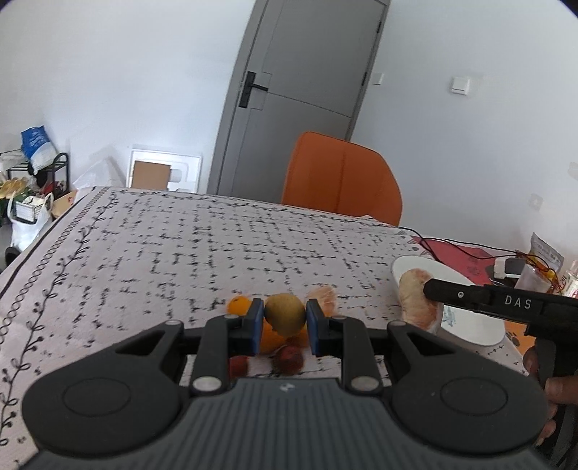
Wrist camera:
Question: For the surface at 175,185 and the surface at 232,319, how much farther from the camera is the first in centimeters?
Answer: 146.6

Question: Which one is closer up, the surface at 139,61 or the surface at 406,234?
Answer: surface at 406,234

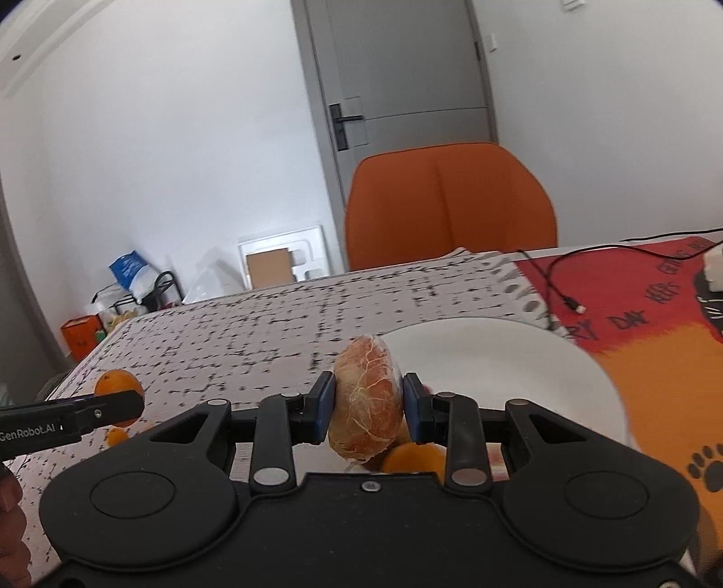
Question: Which one is closer up, the surface at 617,373 or the surface at 178,117?
Answer: surface at 617,373

